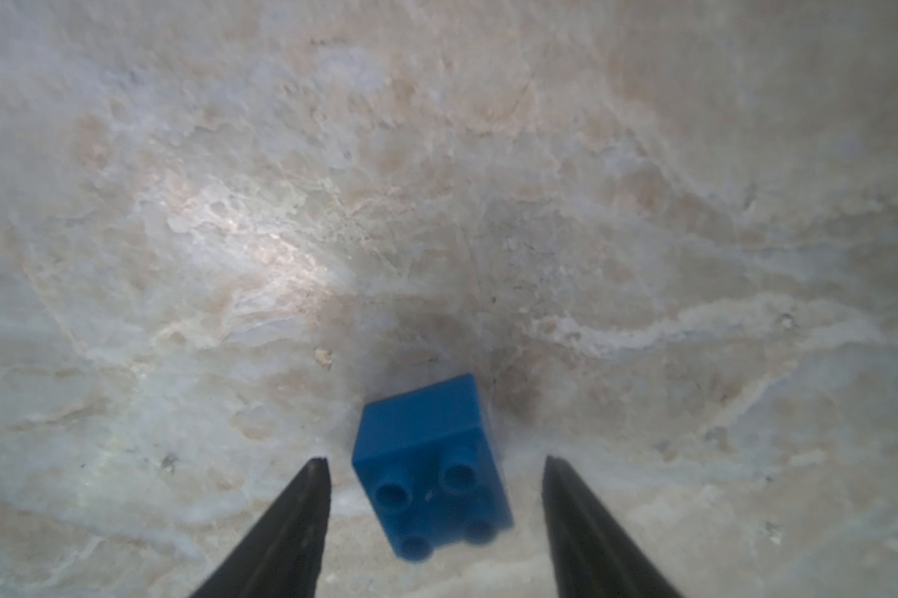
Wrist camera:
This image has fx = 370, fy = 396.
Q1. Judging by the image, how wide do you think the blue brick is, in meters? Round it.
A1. Approx. 0.03 metres.

